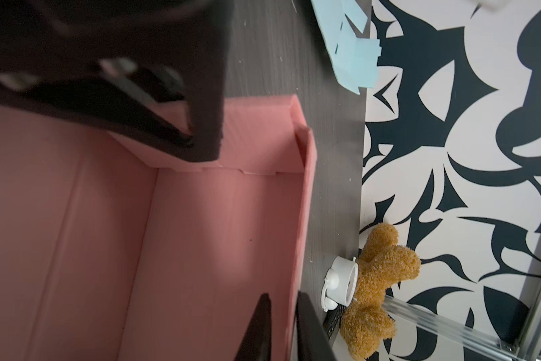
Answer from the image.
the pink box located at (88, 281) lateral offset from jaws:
Left: 108 millimetres.
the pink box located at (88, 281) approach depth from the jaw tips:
21 millimetres.
